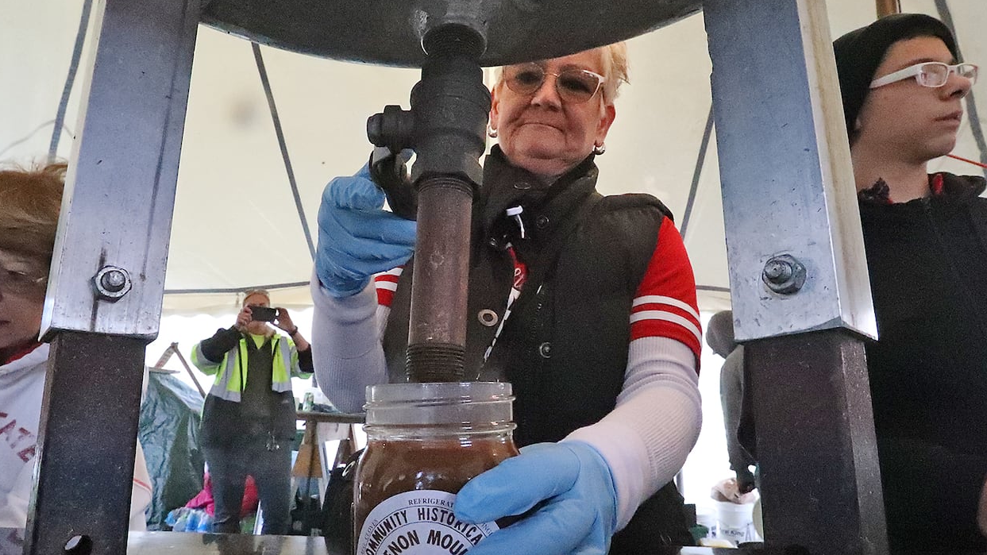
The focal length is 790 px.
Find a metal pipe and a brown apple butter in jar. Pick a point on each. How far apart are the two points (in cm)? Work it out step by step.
Metal pipe: at (445, 200), depth ≈ 48.7 cm
Brown apple butter in jar: at (426, 532), depth ≈ 43.8 cm
Gap in the image plane ≈ 19.1 cm
Depth gap = 48.7 - 43.8 = 4.9 cm
Straight-line distance = sqrt(gap in the image plane^2 + depth gap^2) = sqrt(19.1^2 + 4.9^2) = 19.7 cm
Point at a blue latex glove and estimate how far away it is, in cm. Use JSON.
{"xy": [536, 542], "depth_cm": 49.9}
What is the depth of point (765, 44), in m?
0.405
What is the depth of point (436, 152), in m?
0.488
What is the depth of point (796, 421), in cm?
37.0
